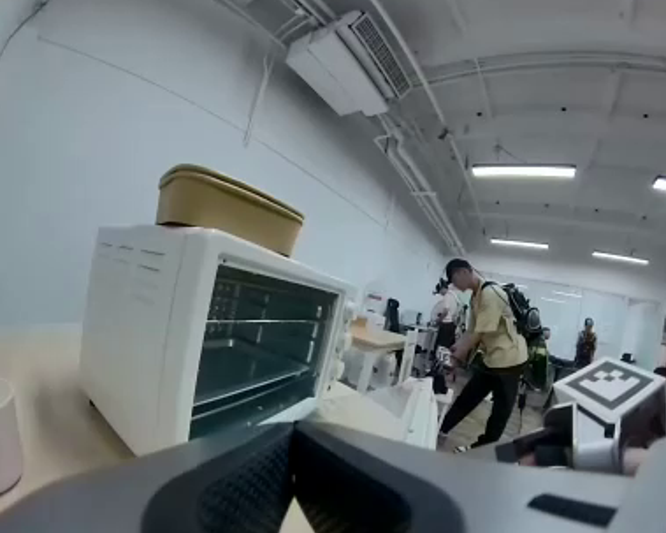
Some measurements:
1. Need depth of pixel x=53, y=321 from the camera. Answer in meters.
0.999 meters
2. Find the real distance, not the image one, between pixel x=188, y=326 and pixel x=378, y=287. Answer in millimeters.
3916 millimeters
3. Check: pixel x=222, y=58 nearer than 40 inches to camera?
no
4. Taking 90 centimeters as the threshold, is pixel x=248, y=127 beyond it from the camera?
yes
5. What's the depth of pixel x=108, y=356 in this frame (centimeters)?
22.6 centimeters
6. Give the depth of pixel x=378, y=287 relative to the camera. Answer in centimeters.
401.3 centimeters
